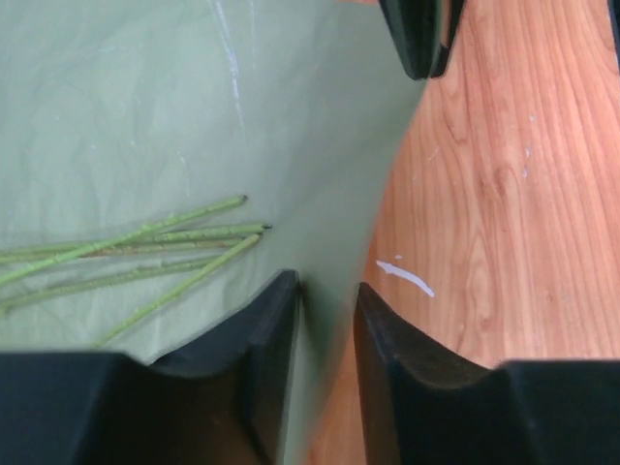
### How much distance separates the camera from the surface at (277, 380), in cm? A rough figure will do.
12 cm.

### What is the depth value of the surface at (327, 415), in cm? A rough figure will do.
22 cm.

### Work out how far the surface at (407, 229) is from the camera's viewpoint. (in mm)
217 mm.

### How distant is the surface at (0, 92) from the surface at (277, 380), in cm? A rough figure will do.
36 cm.

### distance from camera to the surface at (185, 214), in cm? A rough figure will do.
27 cm.

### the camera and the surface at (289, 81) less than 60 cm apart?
Yes.

